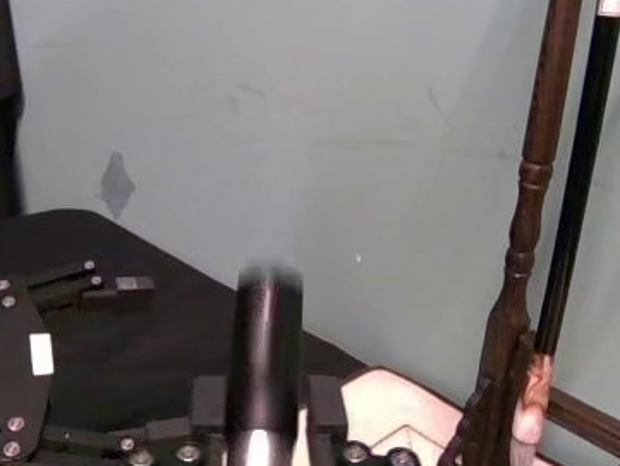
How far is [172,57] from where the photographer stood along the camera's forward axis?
0.607 meters

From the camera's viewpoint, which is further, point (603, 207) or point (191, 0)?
point (191, 0)

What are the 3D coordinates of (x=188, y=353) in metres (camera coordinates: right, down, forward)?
(-0.093, 0.091, 0.512)

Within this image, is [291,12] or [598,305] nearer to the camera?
[598,305]

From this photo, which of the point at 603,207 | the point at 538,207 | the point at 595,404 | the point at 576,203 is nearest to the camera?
the point at 576,203

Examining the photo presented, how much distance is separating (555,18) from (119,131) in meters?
0.529

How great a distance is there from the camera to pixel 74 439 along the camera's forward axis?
23.3cm

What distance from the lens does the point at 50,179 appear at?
0.845 metres

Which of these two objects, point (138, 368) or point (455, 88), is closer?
point (455, 88)

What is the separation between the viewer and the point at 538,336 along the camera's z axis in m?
0.290

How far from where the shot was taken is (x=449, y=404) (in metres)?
0.478

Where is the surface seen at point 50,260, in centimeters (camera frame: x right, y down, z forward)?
(-24.5, 2.7, 62.1)

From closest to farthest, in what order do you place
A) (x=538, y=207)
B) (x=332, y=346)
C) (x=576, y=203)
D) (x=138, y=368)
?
(x=576, y=203)
(x=538, y=207)
(x=138, y=368)
(x=332, y=346)

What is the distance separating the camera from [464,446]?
1.081 ft

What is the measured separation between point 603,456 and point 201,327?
0.291 m

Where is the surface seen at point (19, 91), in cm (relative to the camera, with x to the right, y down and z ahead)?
(-38.4, -18.6, 85.1)

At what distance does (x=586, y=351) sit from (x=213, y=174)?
1.102 ft

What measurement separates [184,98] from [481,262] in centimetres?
31.2

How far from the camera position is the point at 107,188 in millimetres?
746

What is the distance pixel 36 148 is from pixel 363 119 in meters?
0.549

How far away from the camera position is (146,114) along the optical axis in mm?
656

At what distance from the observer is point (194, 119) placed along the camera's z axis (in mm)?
605

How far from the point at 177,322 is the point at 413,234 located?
20.6cm
